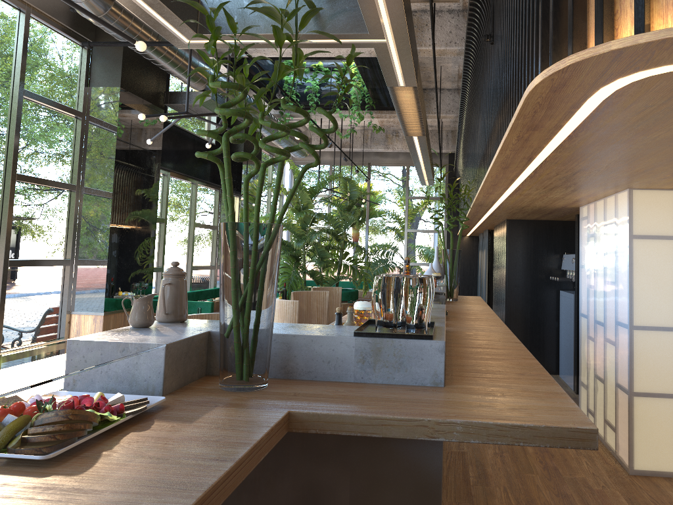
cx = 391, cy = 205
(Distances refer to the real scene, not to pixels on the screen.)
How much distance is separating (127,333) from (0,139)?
4547 mm

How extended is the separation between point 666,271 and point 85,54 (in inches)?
247

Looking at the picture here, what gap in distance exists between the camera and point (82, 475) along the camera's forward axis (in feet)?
3.61

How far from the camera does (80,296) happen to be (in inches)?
250

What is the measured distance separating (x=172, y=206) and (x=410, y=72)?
7.03 m

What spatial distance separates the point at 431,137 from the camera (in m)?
13.6

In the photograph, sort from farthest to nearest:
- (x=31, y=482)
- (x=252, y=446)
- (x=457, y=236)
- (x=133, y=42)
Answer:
(x=457, y=236)
(x=133, y=42)
(x=252, y=446)
(x=31, y=482)

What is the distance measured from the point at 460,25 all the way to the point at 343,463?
5.94m

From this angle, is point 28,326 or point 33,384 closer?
point 33,384

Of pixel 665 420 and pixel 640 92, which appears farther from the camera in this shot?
pixel 665 420

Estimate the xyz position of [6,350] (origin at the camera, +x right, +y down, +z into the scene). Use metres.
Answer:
(-3.60, 1.35, 5.45)

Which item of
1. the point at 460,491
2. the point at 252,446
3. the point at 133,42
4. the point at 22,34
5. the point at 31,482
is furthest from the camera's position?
the point at 22,34

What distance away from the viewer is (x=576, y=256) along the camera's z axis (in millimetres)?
6731

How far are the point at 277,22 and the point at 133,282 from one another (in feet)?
18.9

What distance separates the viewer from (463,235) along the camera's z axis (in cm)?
1358

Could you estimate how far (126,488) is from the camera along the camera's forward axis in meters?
1.04

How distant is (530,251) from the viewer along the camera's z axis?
781cm

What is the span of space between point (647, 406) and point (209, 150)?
306 inches

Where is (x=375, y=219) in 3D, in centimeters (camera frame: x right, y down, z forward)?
(-41, 33, 1445)

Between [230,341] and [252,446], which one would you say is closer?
[252,446]

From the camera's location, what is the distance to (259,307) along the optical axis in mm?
1804

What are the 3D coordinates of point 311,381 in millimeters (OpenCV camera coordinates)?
(-271, 593, 1975)

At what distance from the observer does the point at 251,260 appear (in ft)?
5.89
